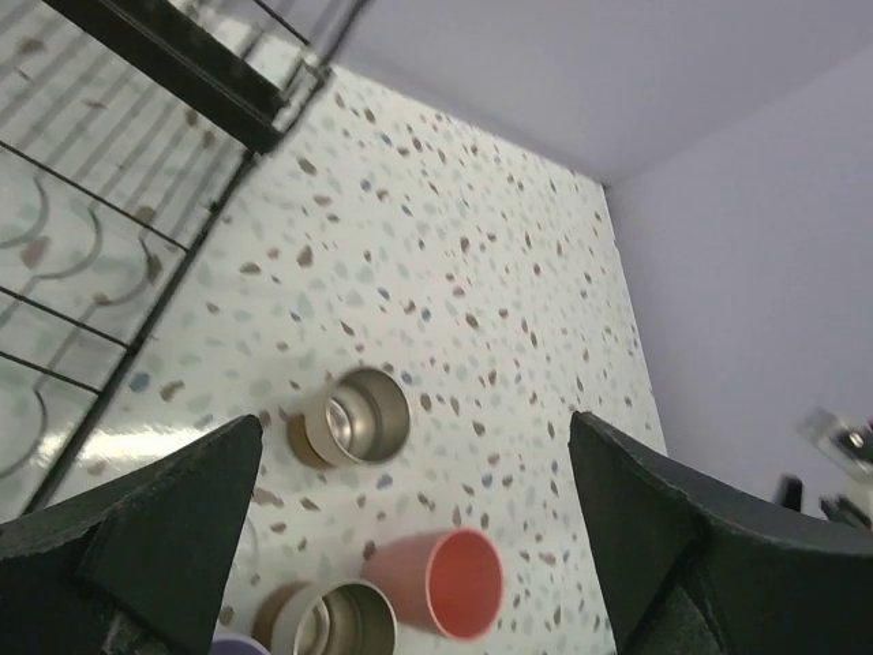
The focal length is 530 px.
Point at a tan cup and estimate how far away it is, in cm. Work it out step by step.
Position in the image: (356, 422)
Edges: (299, 458), (403, 394)
Span in the image = sqrt((403 - 299)**2 + (458 - 394)**2) = 122 px
Actual span ~ 9.8 cm
Depth = focal length * actual span / span in the image = 530 * 9.8 / 122 = 42.6 cm
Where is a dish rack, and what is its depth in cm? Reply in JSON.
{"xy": [138, 116], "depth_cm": 43.7}
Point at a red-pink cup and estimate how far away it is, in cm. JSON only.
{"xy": [441, 579], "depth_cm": 44.1}
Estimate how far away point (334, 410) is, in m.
0.47
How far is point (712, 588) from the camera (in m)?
0.07
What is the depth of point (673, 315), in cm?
92.1
